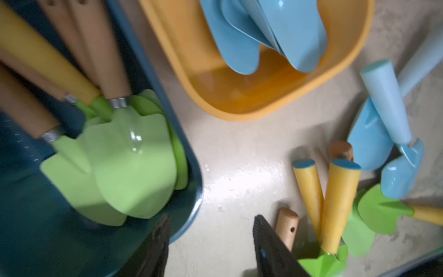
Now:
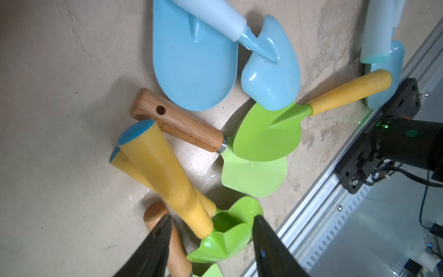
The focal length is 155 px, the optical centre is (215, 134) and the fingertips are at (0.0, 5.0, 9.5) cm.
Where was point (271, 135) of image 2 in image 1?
[377, 212]
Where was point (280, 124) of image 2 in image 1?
[385, 208]
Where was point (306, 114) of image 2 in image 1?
[406, 213]
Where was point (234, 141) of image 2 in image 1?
[358, 200]
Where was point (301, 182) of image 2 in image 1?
[372, 267]
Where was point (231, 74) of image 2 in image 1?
[382, 159]
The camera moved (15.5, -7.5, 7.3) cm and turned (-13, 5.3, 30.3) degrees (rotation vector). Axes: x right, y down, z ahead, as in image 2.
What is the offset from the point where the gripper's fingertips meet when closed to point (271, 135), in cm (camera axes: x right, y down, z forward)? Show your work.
Same point in image 1: (377, 212)
Lens distortion: small
With the camera's turn undone = (377, 212) rotated by (13, -5.3, -30.3) degrees = (353, 92)
Shift in x = 353 - 271 = 82 px
Pixels from centre = 353 - 215 = 138 px
Depth = (focal length · move right - pixels from centre · move ahead) / shift = (155 · 15.5 - 138 · 7.3) / 82 = (2402.5 - 1007.4) / 82 = 1395.1 / 82 = 17.0 cm
Right of the camera = (x - centre x) · depth / focal length = (271 - 215) · 17.0 / 155 = 6.1 cm
Down from the camera = (y - centre y) · depth / focal length = (135 - 134) · 17.0 / 155 = 0.1 cm
From the fingertips = (right, down, depth) - fingertips = (6.1, 0.1, 17.0) - (0.0, 5.0, 9.5) = (6.1, -4.9, 7.5) cm
Would the fingertips close on that exact spot? no
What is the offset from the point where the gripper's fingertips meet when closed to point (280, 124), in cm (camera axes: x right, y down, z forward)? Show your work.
Same point in image 1: (385, 208)
Lens distortion: small
With the camera's turn undone = (385, 208) rotated by (13, -5.3, -30.3) degrees = (358, 86)
Shift in x = 358 - 280 = 78 px
Pixels from centre = 358 - 215 = 143 px
Depth = (focal length · move right - pixels from centre · move ahead) / shift = (155 · 15.5 - 143 · 7.3) / 78 = (2402.5 - 1043.9) / 78 = 1358.6 / 78 = 17.4 cm
Right of the camera = (x - centre x) · depth / focal length = (280 - 215) · 17.4 / 155 = 7.3 cm
Down from the camera = (y - centre y) · depth / focal length = (124 - 134) · 17.4 / 155 = -1.1 cm
From the fingertips = (right, down, depth) - fingertips = (7.3, -1.1, 17.4) - (0.0, 5.0, 9.5) = (7.3, -6.1, 7.9) cm
Would the fingertips close on that exact spot? no
